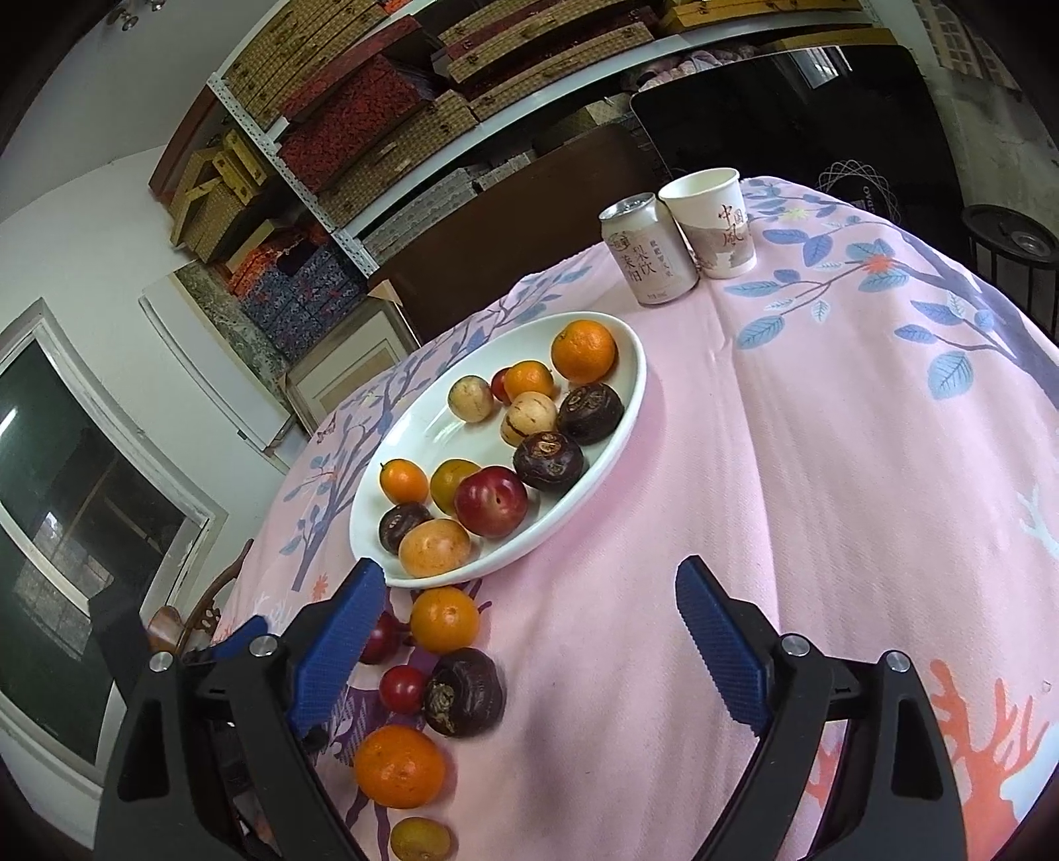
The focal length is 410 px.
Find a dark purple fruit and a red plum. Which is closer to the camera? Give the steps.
Dark purple fruit: at (462, 693), depth ~ 16.1 cm
Red plum: at (492, 499), depth ~ 21.5 cm
Depths: 16.1 < 21.5
Closer: dark purple fruit
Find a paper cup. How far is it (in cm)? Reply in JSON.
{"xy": [712, 219], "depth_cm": 25.6}
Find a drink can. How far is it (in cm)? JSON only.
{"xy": [645, 248], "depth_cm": 29.2}
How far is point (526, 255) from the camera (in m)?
1.04
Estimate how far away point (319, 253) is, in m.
1.16
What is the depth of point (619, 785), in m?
0.12
